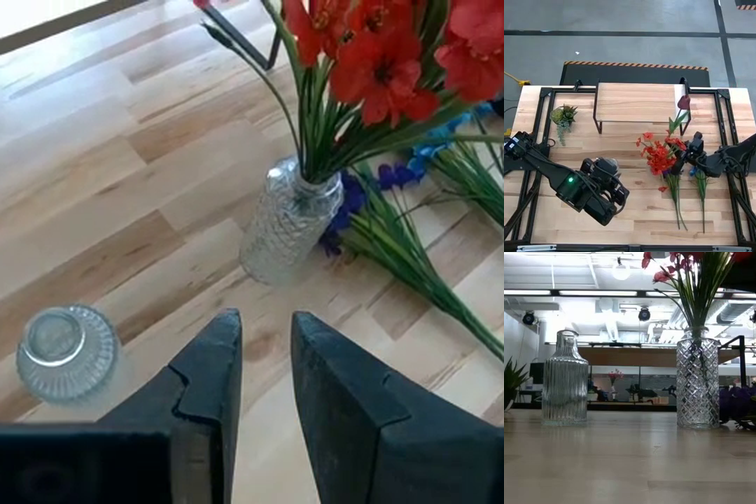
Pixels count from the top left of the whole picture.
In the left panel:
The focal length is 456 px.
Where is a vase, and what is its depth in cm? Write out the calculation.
Position in the image: (290, 223)
Edges: (257, 210), (321, 235)
Apparent size = sqrt((321 - 257)^2 + (235 - 210)^2) = 69 px
Real size: about 4.7 cm
Distance from the camera = focal length * real size / apparent size = 456 * 4.7 / 69 = 31.1 cm
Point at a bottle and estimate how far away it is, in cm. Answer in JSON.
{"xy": [65, 355], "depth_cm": 24.9}
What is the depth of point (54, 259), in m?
0.376
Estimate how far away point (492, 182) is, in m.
0.440
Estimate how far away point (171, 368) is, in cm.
7.4
